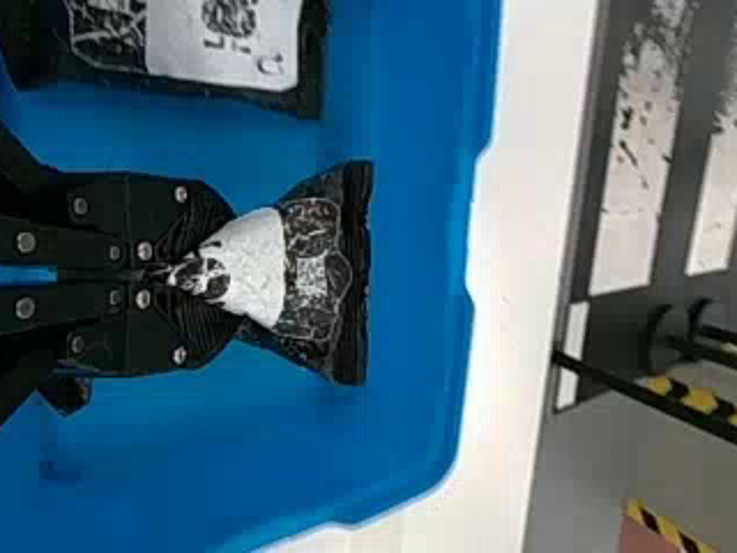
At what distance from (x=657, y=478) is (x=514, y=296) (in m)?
2.33

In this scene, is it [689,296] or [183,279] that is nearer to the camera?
[183,279]

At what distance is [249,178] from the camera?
274mm

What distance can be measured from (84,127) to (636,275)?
2088 mm

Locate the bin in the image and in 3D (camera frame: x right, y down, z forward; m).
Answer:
(418,381), at (0.031, 0.064, 0.304)

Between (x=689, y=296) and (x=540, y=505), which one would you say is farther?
(x=689, y=296)

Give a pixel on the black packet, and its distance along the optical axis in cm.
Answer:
(309, 273), 16.9 cm

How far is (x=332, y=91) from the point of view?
288mm

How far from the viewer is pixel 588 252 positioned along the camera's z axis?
1728 millimetres

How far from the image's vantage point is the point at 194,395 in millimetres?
285

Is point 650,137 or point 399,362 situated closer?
point 399,362

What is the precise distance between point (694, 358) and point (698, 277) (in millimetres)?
414

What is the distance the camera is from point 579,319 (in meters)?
1.79

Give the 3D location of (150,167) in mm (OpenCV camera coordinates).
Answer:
(-104, -53, 245)

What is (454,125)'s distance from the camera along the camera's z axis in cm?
25.9

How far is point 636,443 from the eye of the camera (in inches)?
88.86

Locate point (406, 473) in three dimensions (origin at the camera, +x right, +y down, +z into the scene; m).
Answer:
(0.023, 0.117, 0.296)

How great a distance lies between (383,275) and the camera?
313 millimetres

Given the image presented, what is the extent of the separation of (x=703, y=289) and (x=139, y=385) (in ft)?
8.74
